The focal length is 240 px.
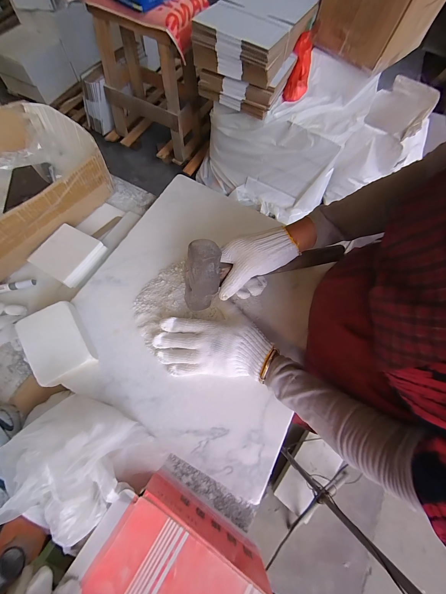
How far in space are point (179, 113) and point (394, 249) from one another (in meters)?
1.45

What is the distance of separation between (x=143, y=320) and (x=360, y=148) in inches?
55.53

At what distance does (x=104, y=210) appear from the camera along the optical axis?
538 millimetres

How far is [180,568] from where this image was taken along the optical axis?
267 millimetres

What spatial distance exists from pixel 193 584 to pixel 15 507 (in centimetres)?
20.5

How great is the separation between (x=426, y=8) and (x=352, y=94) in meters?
0.30

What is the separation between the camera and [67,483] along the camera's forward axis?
0.25 metres

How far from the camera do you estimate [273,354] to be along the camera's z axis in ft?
1.18

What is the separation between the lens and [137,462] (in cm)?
34.0

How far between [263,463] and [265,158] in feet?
4.24

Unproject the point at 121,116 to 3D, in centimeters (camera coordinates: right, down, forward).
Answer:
(-62.5, -110.7, 148.2)

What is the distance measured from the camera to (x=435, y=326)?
0.603 feet

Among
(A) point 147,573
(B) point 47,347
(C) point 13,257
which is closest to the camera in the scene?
(A) point 147,573

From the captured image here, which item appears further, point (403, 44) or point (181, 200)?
point (403, 44)

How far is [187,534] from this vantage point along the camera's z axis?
27.6 cm

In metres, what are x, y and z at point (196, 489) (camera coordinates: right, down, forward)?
(-0.041, 0.302, 0.380)

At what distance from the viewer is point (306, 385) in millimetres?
320

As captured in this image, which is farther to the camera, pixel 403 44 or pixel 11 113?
pixel 403 44

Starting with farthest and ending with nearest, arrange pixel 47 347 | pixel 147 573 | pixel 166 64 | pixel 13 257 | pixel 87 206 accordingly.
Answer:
pixel 166 64 > pixel 87 206 > pixel 13 257 > pixel 47 347 > pixel 147 573

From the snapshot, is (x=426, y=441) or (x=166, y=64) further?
(x=166, y=64)

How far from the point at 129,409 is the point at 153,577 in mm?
183

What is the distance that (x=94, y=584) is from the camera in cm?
25.2

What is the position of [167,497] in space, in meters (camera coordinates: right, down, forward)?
(-0.070, 0.252, 0.304)
